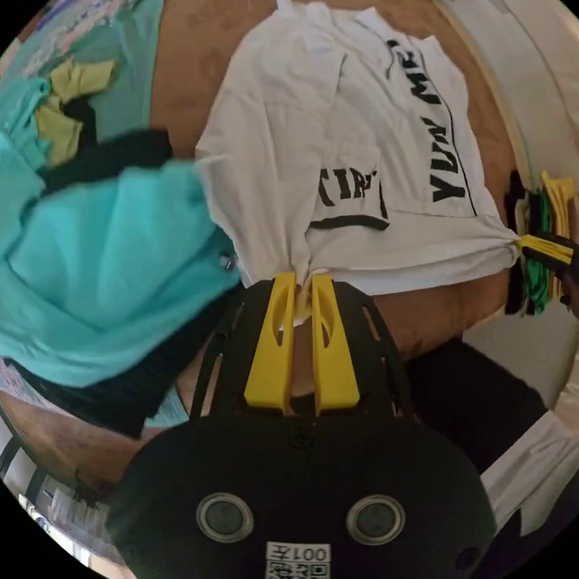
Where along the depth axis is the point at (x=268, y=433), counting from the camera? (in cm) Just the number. 5.1
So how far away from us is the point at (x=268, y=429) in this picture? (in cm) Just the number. 5.2
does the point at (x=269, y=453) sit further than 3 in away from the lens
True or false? False.
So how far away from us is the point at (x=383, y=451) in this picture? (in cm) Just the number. 4.3
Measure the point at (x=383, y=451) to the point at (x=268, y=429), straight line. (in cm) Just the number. 3.2
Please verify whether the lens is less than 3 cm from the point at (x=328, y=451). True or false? False.
